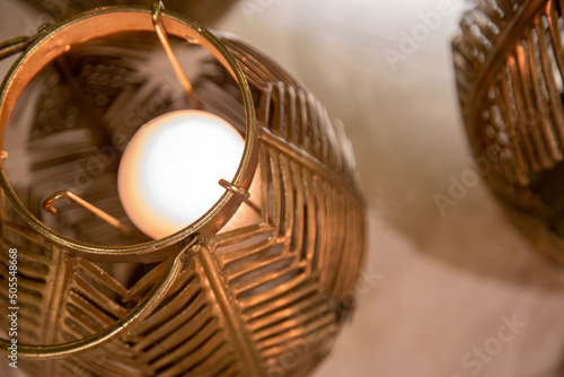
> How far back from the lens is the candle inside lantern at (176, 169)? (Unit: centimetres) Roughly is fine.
40 centimetres
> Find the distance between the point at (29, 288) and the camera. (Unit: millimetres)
357 millimetres
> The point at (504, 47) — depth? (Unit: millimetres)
391 millimetres
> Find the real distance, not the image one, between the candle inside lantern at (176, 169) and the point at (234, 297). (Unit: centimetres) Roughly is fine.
8 centimetres
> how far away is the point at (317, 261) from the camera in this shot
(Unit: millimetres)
389 millimetres
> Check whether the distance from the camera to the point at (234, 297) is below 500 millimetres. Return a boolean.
true
